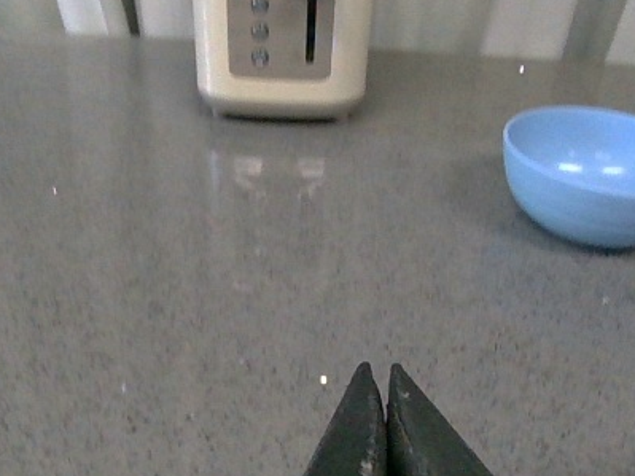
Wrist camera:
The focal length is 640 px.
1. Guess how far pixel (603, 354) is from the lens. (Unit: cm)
The camera is 32.9cm from pixel (603, 354).
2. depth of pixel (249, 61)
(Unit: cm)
52.7cm.
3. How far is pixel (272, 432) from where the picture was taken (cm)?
About 27.4cm from the camera.
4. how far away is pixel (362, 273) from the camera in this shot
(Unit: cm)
Roughly 38.4cm from the viewpoint.
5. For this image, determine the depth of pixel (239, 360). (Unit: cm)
It's about 31.2cm away.
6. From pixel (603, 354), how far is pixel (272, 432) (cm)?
Close to 17.9cm.
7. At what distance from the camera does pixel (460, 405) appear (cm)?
29.3cm, roughly.
